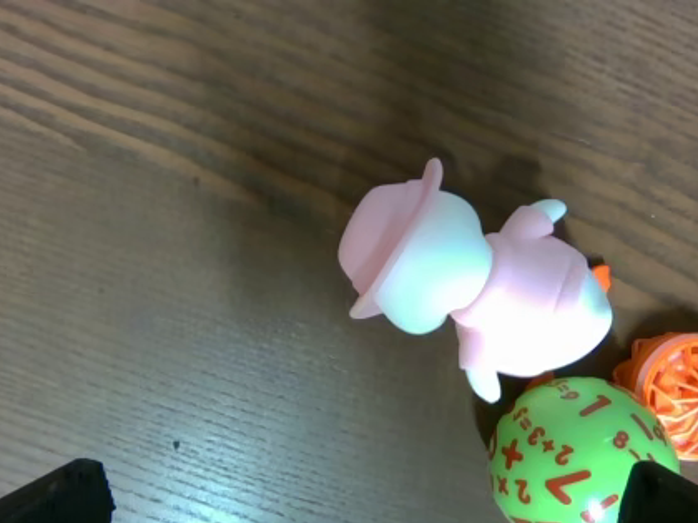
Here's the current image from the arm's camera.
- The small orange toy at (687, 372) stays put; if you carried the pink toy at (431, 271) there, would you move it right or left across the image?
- right
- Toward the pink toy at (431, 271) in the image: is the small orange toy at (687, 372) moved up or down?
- up
